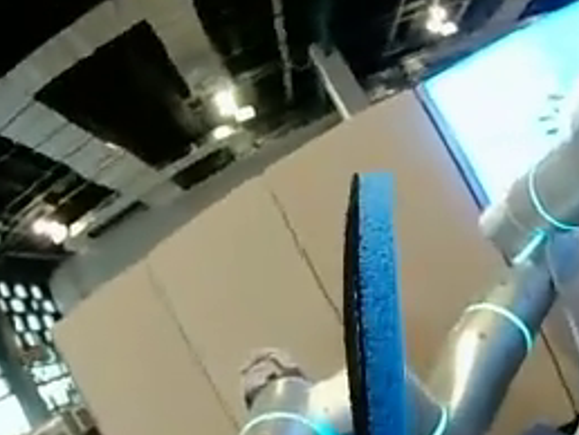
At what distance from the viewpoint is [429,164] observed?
2.045 m

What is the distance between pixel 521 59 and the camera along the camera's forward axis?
1600 millimetres

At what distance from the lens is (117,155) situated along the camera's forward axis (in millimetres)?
7417

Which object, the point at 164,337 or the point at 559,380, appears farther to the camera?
the point at 164,337

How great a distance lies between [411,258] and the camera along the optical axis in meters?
2.068

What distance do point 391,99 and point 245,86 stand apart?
603.9cm

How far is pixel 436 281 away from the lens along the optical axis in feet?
6.679

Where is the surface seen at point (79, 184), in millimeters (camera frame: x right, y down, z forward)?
(-3742, -741, 7886)

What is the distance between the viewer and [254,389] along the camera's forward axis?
5.902 feet

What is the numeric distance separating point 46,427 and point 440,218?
3.639 m

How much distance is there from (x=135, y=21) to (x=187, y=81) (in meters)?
1.669

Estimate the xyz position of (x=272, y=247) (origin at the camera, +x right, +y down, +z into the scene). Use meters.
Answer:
(-0.079, 0.140, 2.239)

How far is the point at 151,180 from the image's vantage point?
813.0cm

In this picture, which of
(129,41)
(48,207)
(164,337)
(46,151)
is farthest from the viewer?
(48,207)

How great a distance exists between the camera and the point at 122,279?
241.8 cm

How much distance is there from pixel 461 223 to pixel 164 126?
6.579 m

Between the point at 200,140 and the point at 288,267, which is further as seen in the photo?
the point at 200,140

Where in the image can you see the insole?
[371, 341]
